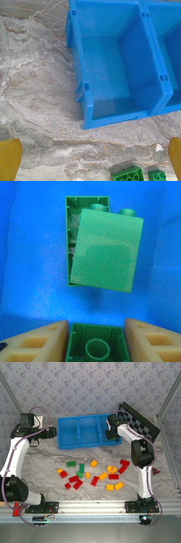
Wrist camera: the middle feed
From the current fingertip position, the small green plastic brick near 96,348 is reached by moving 0.0 cm to the left, 0.9 cm down and 0.9 cm back.
